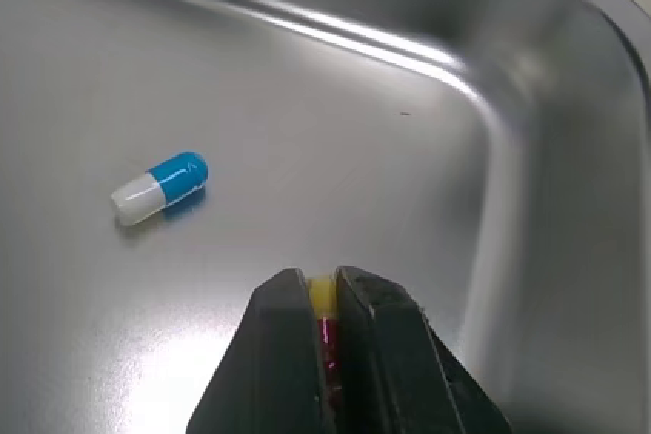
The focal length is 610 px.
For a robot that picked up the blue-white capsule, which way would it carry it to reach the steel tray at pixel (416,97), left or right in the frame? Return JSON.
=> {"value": "right"}
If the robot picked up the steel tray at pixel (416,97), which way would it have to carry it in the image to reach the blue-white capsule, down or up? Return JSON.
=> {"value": "down"}
